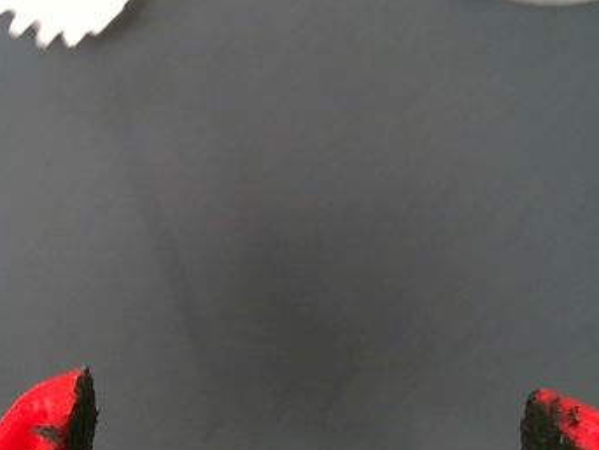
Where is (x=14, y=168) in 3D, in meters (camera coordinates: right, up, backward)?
(-0.114, 0.023, -0.267)

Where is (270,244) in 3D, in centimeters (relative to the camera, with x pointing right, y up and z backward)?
(-1.2, -0.8, -28.6)

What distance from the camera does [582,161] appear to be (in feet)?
0.959

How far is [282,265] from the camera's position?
0.947 feet

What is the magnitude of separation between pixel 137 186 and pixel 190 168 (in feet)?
0.074

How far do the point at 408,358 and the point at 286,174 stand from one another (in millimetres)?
99

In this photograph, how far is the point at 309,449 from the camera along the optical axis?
0.311 metres

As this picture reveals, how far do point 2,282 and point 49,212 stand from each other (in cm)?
3.7

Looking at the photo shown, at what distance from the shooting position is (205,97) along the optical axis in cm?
26.9

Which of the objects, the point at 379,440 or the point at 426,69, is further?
the point at 379,440

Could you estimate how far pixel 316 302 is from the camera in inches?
11.59

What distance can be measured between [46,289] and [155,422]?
77mm

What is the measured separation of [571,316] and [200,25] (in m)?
0.202

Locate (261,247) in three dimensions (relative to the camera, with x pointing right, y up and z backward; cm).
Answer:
(-1.6, -1.0, -28.6)

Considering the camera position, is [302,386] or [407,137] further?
[302,386]

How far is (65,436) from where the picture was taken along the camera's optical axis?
77 millimetres

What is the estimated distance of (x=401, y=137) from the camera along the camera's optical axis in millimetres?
281

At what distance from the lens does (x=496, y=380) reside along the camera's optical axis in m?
0.313

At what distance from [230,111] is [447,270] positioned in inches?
4.50

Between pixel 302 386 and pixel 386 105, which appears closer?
pixel 386 105

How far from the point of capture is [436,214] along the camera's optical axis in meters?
0.291
